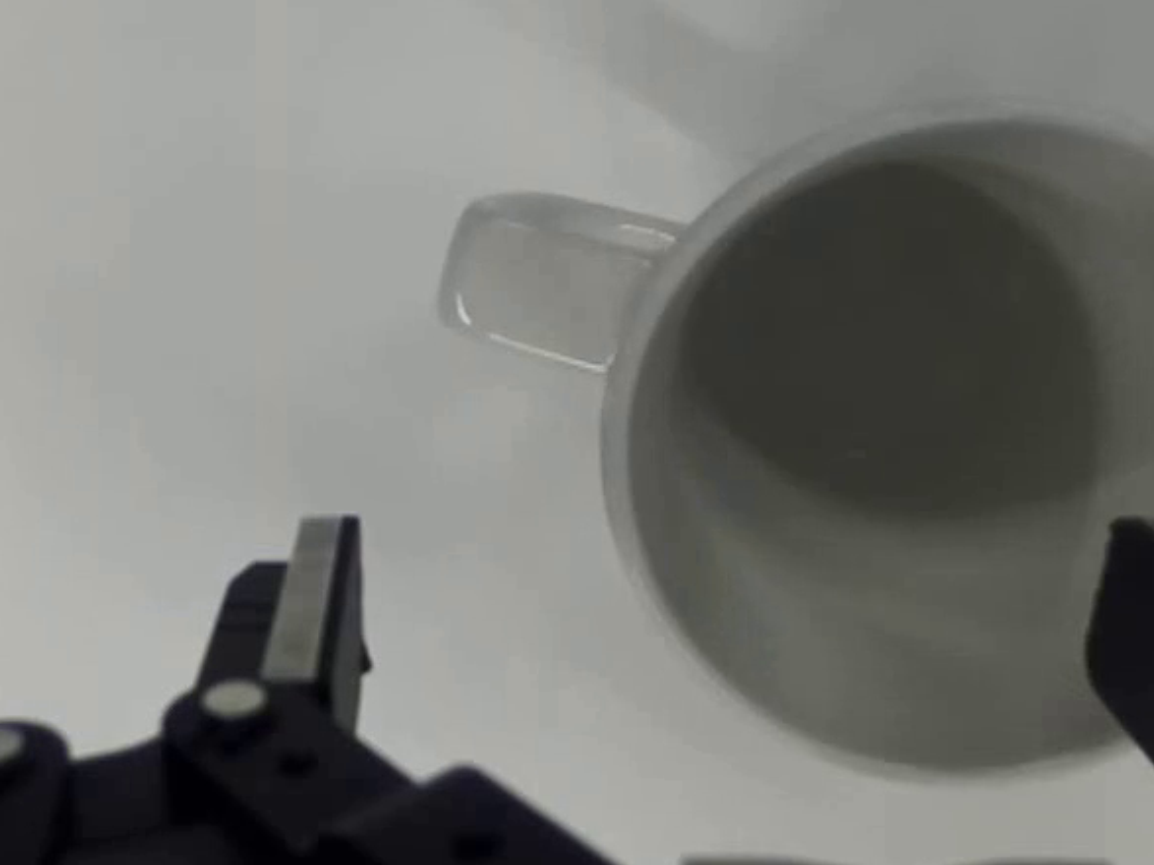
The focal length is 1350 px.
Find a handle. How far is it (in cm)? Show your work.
Pixel: (549, 266)
Edge pixels: (530, 352), (575, 199)
Apparent size = sqrt((575 - 530)^2 + (352 - 199)^2) = 159 px
Physical size ≈ 3.3 cm
Depth = focal length * physical size / apparent size = 1350 * 3.3 / 159 = 28.0 cm
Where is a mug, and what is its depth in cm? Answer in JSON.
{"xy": [978, 345], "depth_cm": 24.9}
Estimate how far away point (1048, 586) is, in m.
0.209
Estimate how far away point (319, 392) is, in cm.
28.9
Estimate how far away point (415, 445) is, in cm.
28.8
